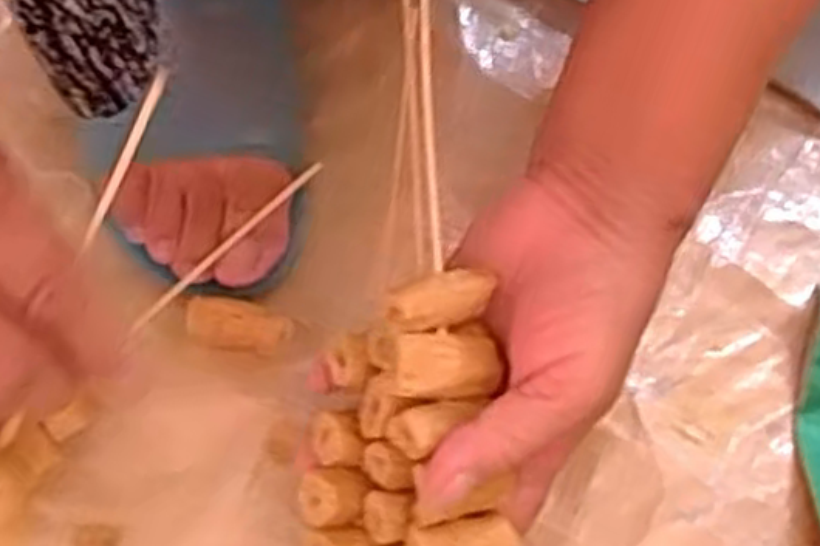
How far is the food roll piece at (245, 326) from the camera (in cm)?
43.8
